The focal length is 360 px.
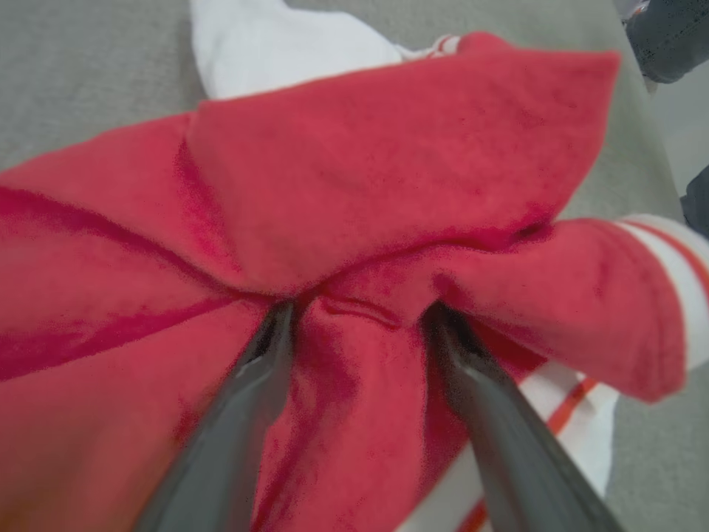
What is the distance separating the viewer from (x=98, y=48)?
125 mm

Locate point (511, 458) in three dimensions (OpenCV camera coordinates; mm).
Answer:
(27, 33, 62)

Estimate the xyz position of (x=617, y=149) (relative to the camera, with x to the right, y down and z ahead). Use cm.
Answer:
(13.3, -5.9, 17.5)

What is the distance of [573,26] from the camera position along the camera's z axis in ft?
0.636

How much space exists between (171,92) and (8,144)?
52 mm

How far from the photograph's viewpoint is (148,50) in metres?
0.127

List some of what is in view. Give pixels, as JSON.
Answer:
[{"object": "garment", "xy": [374, 148]}]

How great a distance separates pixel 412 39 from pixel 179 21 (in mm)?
94

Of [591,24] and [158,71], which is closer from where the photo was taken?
[158,71]

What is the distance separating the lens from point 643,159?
0.583 feet

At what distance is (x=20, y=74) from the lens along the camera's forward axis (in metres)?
0.119

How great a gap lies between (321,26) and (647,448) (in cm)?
19.9

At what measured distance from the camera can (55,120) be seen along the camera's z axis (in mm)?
115

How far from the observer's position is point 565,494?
0.178ft

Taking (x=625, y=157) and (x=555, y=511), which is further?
(x=625, y=157)

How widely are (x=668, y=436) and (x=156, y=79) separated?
0.232 m

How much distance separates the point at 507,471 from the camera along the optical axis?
0.062m

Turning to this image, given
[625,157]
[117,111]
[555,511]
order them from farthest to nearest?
[625,157] → [117,111] → [555,511]
